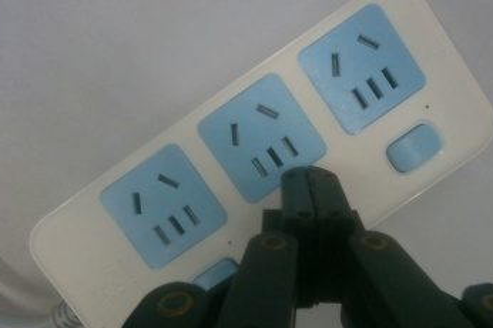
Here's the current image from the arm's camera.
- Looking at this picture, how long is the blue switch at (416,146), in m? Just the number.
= 0.019
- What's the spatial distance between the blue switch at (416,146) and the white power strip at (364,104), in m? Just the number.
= 0.023
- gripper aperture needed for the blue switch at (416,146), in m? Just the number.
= 0.012
